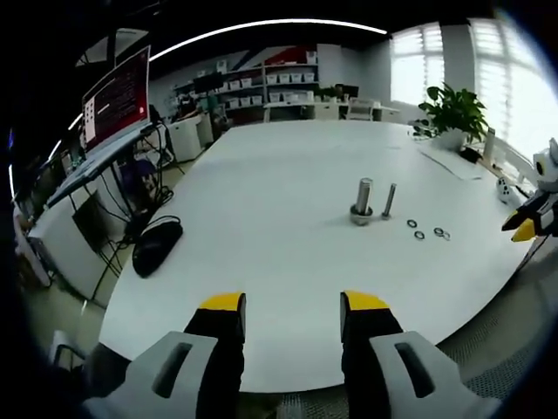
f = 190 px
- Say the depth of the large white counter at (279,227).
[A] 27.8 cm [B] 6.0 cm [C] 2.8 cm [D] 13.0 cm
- A
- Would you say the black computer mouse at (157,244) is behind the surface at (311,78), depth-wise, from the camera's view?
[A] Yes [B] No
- B
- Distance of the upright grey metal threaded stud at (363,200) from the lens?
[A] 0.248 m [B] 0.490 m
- A
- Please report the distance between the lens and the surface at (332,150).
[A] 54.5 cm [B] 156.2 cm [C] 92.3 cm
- A
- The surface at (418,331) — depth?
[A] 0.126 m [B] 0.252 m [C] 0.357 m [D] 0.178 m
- A
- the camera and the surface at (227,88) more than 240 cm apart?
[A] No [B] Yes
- B
